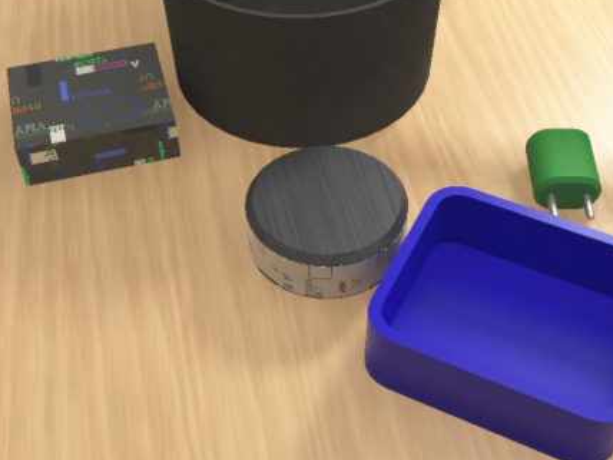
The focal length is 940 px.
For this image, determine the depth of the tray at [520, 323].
It's roughly 47.5 cm from the lens.
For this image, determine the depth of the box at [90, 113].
It's roughly 54.0 cm from the lens.
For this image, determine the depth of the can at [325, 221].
It's roughly 47.8 cm from the lens.
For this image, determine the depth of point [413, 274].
It's roughly 48.2 cm from the lens.
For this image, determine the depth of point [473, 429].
It's roughly 43.9 cm from the lens.
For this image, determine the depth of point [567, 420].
It's roughly 40.4 cm from the lens.
